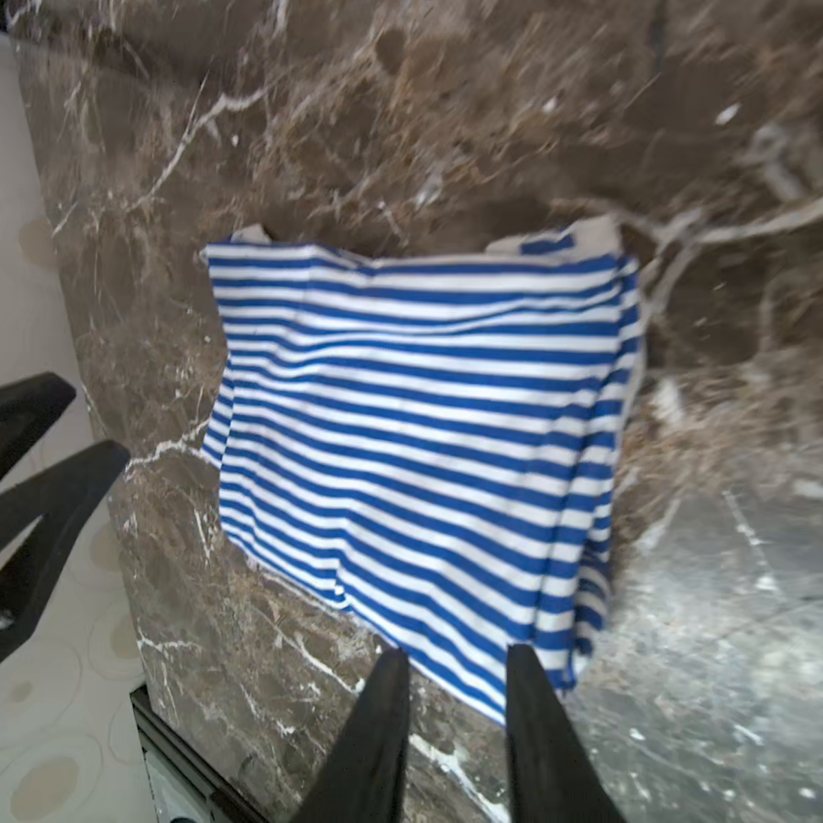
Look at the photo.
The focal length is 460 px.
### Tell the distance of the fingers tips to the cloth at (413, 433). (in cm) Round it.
around 10 centimetres

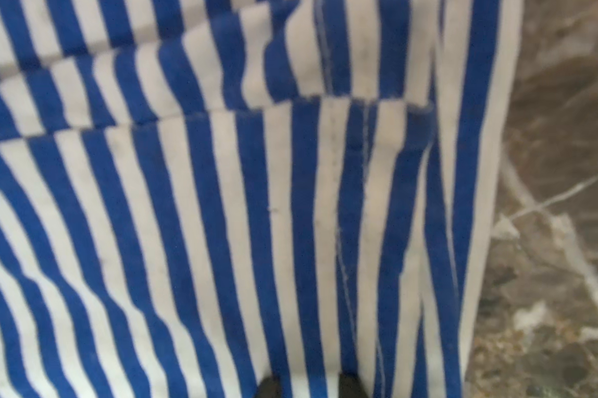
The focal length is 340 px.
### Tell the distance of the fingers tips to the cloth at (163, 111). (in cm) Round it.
around 8 centimetres

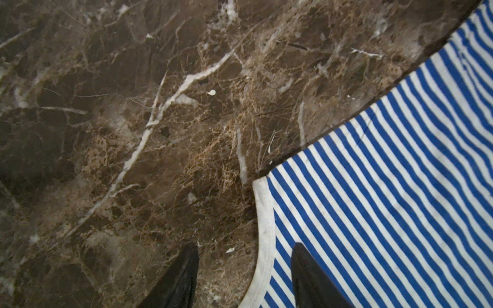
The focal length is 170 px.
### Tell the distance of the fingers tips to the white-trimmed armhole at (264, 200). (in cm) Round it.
around 4 centimetres

